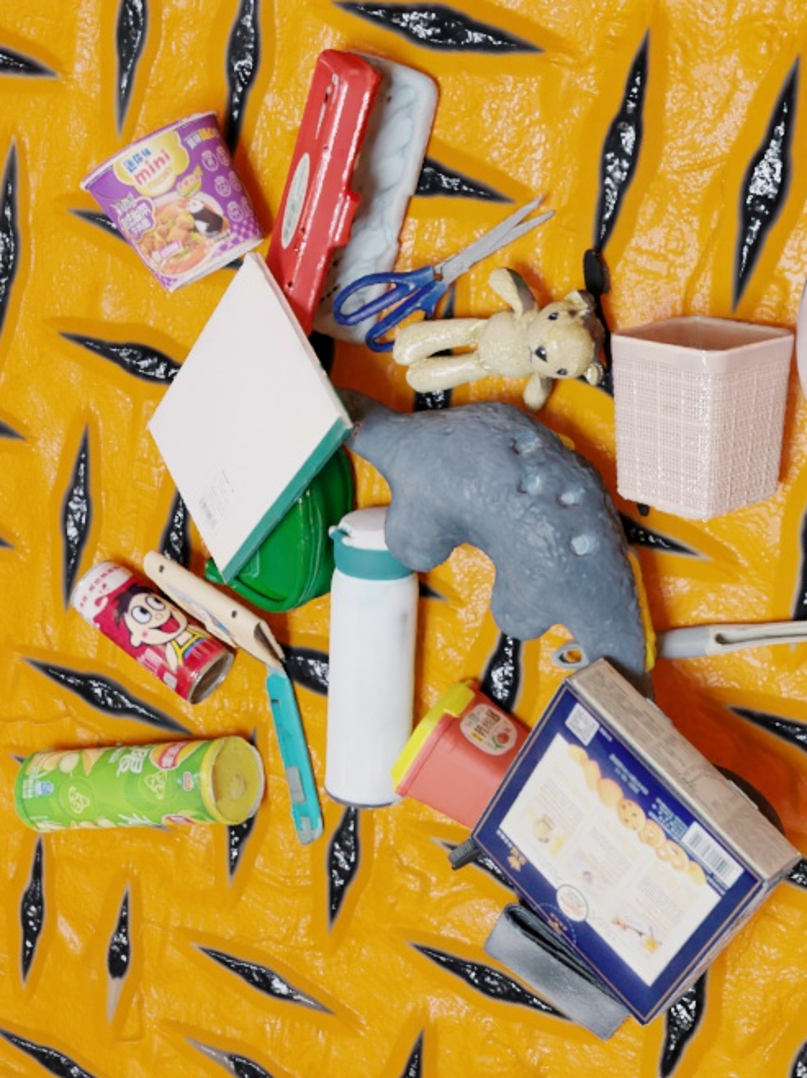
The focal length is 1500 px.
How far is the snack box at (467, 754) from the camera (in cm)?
110.6
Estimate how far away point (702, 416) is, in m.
0.915
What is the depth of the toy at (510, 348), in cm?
102.7
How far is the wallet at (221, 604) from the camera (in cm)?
118.2
